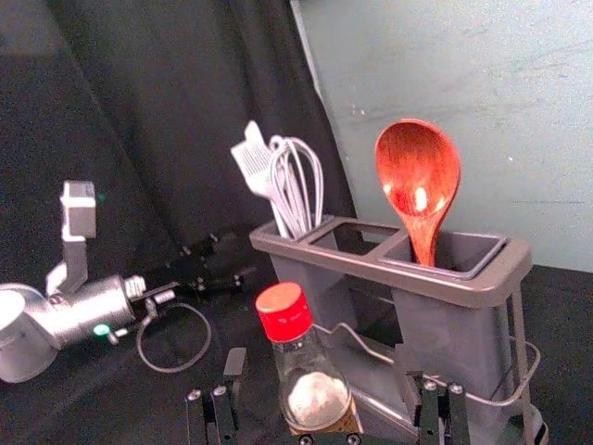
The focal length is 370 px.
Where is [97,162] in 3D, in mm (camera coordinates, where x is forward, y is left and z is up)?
(753, 412, 126)

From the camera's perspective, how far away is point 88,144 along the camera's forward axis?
739mm

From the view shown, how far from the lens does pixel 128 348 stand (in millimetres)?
534

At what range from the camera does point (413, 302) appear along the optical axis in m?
0.243

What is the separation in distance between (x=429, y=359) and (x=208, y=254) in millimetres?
326

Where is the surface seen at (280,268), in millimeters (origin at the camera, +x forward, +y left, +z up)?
(357, 16, -44)

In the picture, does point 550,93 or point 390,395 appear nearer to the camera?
point 390,395

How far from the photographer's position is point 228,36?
2.776 feet

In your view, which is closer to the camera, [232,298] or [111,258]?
[232,298]

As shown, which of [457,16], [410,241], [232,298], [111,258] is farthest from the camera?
[111,258]

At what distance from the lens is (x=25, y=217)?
0.706 meters

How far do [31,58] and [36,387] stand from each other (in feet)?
1.858

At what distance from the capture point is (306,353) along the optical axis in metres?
0.221

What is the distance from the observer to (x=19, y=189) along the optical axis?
693 millimetres

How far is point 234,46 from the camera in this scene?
2.819 ft

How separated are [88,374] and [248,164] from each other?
15.74 inches

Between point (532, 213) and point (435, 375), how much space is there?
61.6 centimetres

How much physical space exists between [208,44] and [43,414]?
0.759 m

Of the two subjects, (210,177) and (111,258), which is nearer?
(111,258)

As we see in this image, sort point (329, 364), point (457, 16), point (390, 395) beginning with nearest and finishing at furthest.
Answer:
point (329, 364) → point (390, 395) → point (457, 16)

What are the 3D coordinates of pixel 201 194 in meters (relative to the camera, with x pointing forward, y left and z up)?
(0.899, 0.233, 0.072)

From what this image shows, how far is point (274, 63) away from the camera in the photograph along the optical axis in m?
0.893

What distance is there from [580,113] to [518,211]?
21.8 cm
